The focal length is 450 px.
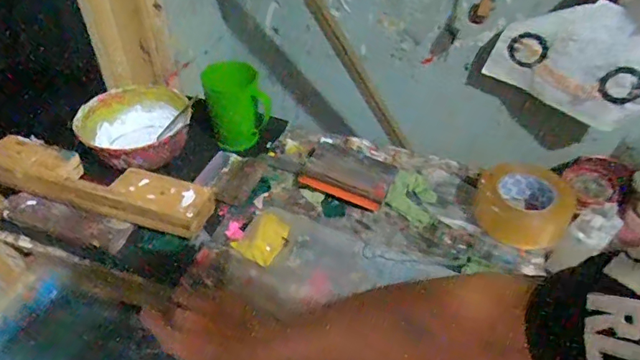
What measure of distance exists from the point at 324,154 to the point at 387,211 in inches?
5.29

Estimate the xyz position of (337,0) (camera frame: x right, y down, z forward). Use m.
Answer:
(0.039, -0.390, 0.982)

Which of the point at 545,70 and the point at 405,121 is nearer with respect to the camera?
the point at 545,70

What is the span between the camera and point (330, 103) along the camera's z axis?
1172mm

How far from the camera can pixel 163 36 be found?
89.8 cm

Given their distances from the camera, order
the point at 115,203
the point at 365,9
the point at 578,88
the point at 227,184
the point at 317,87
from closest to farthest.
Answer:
the point at 115,203
the point at 227,184
the point at 578,88
the point at 365,9
the point at 317,87

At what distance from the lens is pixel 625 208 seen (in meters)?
0.827

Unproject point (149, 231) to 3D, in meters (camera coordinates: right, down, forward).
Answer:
(-0.235, 0.071, 0.621)

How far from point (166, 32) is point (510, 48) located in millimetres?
683

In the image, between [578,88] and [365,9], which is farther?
[365,9]

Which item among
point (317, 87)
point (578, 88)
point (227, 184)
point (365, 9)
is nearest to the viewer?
point (227, 184)

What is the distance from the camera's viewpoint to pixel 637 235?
2.709ft

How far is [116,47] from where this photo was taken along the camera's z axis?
2.892ft

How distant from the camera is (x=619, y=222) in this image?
78.3 centimetres

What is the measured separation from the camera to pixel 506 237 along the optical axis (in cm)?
63.2

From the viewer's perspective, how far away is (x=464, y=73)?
1.012 metres

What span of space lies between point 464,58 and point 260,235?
64.9 cm

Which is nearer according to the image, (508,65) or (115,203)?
(115,203)

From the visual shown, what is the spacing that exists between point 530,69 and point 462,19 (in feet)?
0.561

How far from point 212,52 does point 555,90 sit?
2.575ft

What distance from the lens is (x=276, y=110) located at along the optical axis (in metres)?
1.229

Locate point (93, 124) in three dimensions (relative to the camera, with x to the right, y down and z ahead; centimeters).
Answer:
(-38.2, -9.4, 75.9)

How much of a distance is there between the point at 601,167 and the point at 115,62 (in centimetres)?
102.7
